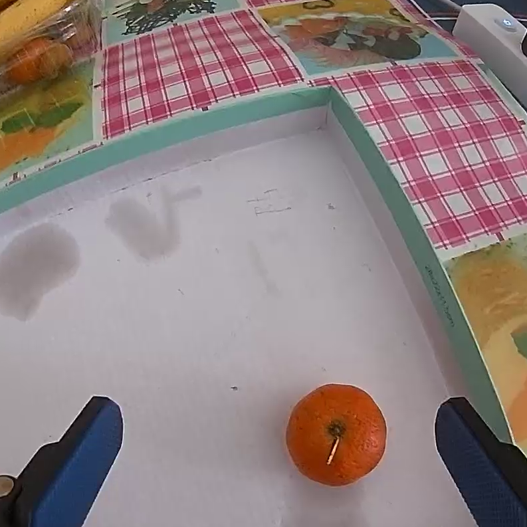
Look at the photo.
Input: From this vantage point, how far off is the tray seen at (205, 268)?
A: 181 mm B: 283 mm
Output: A
Input: From this vantage point, how far off is the tangerine seen at (335, 433)?
A: 59 mm B: 609 mm C: 279 mm D: 128 mm
Output: D
Input: narrower than 17 mm, the tangerine seen at (335, 433)?
A: No B: Yes
Output: A
